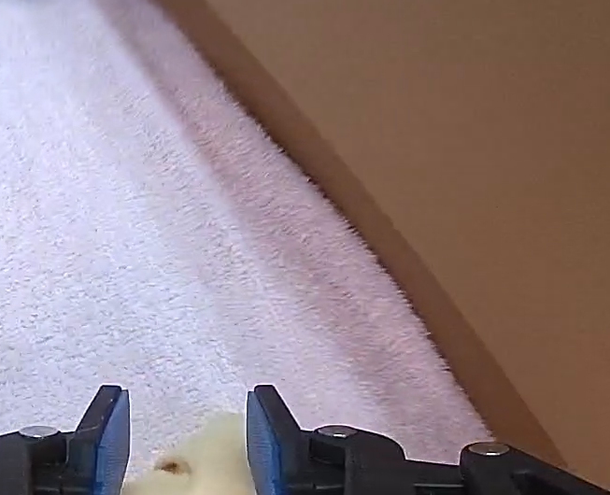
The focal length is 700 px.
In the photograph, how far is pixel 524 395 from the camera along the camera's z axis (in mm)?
197

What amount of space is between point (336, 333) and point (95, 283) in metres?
0.080

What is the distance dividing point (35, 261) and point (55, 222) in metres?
0.017

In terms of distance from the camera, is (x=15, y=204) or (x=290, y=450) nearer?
(x=290, y=450)

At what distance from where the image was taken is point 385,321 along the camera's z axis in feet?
0.761

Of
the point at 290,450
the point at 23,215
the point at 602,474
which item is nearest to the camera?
the point at 290,450

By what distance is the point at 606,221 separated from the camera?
151 mm

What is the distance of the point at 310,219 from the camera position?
0.815 ft

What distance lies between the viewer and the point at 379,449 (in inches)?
3.73

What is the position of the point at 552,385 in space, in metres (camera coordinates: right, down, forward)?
(0.071, 0.038, 0.185)

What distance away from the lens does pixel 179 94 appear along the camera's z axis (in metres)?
0.270

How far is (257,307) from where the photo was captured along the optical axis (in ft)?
0.743

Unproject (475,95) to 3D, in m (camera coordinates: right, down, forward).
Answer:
(0.044, -0.038, 0.169)

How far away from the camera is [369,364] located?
0.224 metres

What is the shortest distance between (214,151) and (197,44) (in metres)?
0.053

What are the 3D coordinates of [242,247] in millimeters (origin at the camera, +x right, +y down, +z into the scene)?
(-21, 0, 237)

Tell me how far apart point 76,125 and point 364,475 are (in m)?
0.203

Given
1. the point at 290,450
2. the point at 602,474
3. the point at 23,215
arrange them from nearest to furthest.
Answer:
the point at 290,450
the point at 602,474
the point at 23,215

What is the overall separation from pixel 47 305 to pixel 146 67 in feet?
0.379

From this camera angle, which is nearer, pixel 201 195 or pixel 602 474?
pixel 602 474

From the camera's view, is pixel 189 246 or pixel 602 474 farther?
pixel 189 246

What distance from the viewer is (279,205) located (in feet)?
0.819
